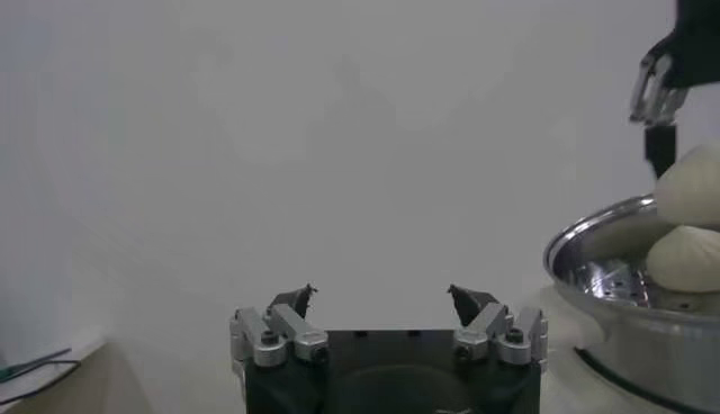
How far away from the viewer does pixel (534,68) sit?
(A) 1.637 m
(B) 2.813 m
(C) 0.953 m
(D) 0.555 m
D
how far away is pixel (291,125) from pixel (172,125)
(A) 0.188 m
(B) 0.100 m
A
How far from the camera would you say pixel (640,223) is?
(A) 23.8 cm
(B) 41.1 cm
B
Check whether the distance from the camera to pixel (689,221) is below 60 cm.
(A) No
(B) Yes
B
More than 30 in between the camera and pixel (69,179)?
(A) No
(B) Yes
A
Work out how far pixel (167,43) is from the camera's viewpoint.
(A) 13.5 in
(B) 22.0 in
B
